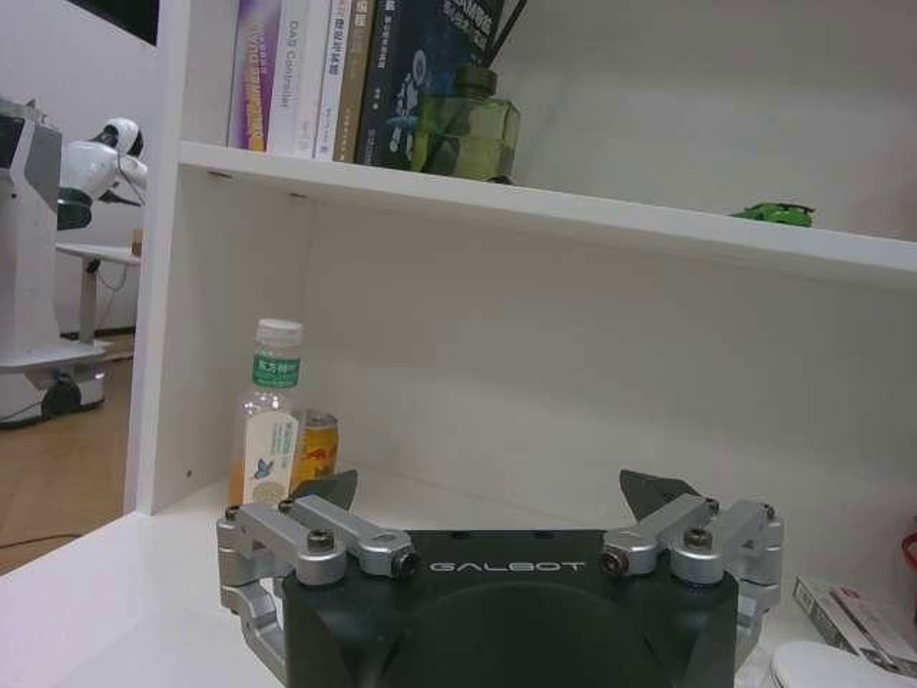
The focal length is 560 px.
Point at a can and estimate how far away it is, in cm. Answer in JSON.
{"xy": [317, 465], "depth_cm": 59.0}
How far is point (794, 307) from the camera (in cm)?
58.7
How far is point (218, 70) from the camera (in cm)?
50.3
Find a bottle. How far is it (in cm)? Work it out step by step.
Location: (265, 440)
Edge pixels: (238, 410), (299, 416)
Apparent size = √((299 − 238)² + (416 − 410)²) = 61 px
Real size ≈ 5.3 cm
Distance = focal length × real size / apparent size = 560 × 5.3 / 61 = 48.7 cm
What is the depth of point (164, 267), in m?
0.49
